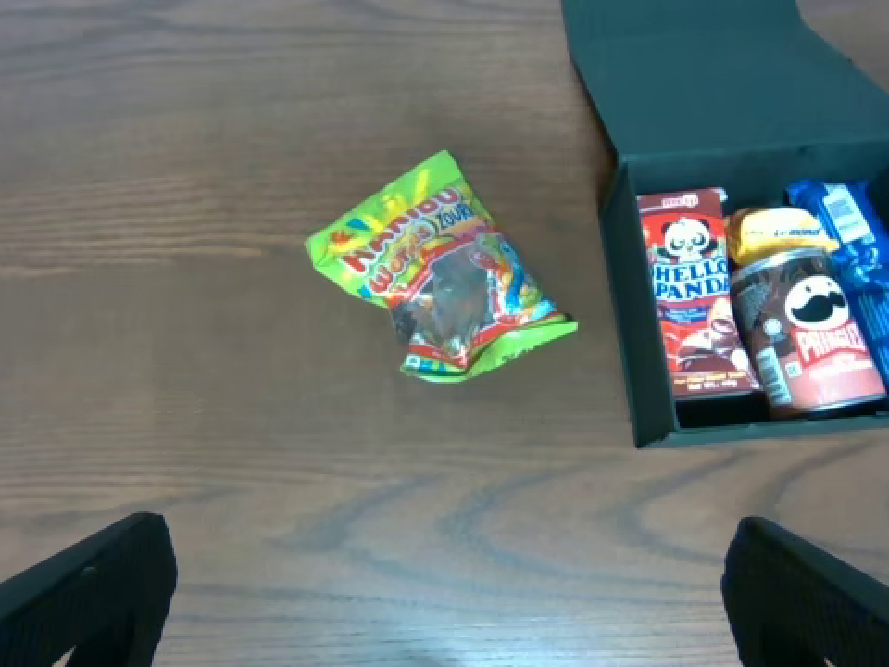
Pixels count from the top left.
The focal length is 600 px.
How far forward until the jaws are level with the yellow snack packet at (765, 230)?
31.7 cm

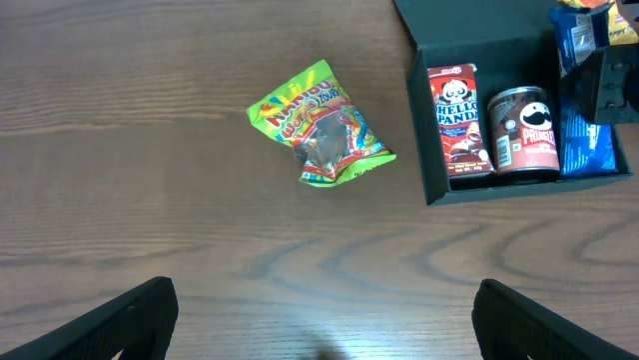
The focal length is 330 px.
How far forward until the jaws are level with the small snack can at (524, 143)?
27.6 cm

